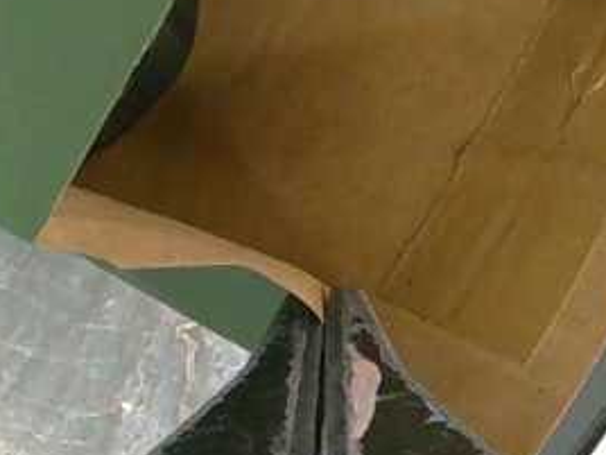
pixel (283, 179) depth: 24.0 centimeters
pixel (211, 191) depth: 25.0 centimeters
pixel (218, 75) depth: 26.9 centimeters
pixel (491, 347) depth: 18.5 centimeters
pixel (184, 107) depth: 27.0 centimeters
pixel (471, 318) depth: 19.1 centimeters
